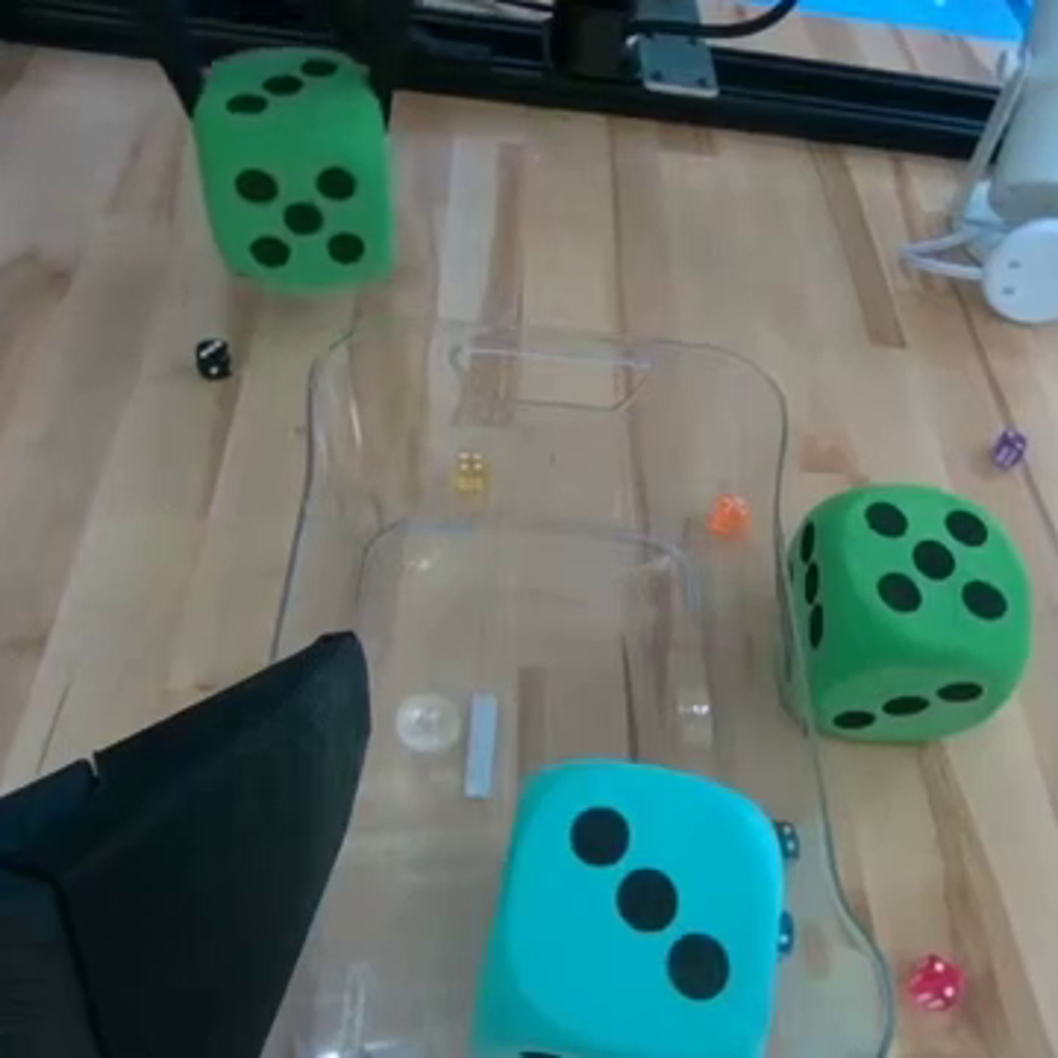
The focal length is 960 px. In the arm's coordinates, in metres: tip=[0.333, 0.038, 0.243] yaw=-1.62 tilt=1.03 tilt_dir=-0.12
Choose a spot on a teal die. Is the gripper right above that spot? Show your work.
Teal die: pixel (636, 936)
Going straight down, the gripper lands at: (611, 1015)
Error right in the image: about 0.006 m
Error up in the image: about 0.020 m
Image right, in the arm's axes = (cos(yaw), sin(yaw)) = (cos(-1.62), sin(-1.62)) = (-0.049, -0.999)
Image up, in the arm's axes = (-sin(yaw), cos(yaw)) = (0.999, -0.049)
Move = error right * image right + error up * image up = 0.006 * (-0.049, -0.999) + 0.020 * (0.999, -0.049) = (0.020, -0.007) m
Target = tip + move = (0.333, 0.038) + (0.020, -0.007) = (0.353, 0.031) m
Length of the move = sqrt(0.020^2 + (-0.007)^2) = 0.021 m
Lined up (within 0.02 m)? 0.021 >= 0.02, so no
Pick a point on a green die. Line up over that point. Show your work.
Green die: pixel (909, 586)
Going straight down, the gripper lands at: (611, 1015)
Error right in the image: about 0.104 m
Error up in the image: about 0.147 m
Image right, in the arm's axes = (cos(yaw), sin(yaw)) = (cos(-1.62), sin(-1.62)) = (-0.049, -0.999)
Image up, in the arm's axes = (-sin(yaw), cos(yaw)) = (0.999, -0.049)
Move = error right * image right + error up * image up = 0.104 * (-0.049, -0.999) + 0.147 * (0.999, -0.049) = (0.142, -0.111) m
Target = tip + move = (0.333, 0.038) + (0.142, -0.111) = (0.475, -0.073) m
Length of the move = sqrt(0.142^2 + (-0.111)^2) = 0.180 m
Lined up to begin with (within 0.02 m)? 0.180 >= 0.02, so no
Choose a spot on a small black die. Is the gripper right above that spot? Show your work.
Small black die: pixel (210, 351)
Going straight down, the gripper lands at: (611, 1015)
Error right in the image: about -0.191 m
Error up in the image: about 0.283 m
Image right, in the arm's axes = (cos(yaw), sin(yaw)) = (cos(-1.62), sin(-1.62)) = (-0.049, -0.999)
Image up, in the arm's axes = (-sin(yaw), cos(yaw)) = (0.999, -0.049)
Move = error right * image right + error up * image up = -0.191 * (-0.049, -0.999) + 0.283 * (0.999, -0.049) = (0.292, 0.177) m
Target = tip + move = (0.333, 0.038) + (0.292, 0.177) = (0.625, 0.215) m
Length of the move = sqrt(0.292^2 + 0.177^2) = 0.341 m
Lined up (within 0.02 m)? 0.341 >= 0.02, so no
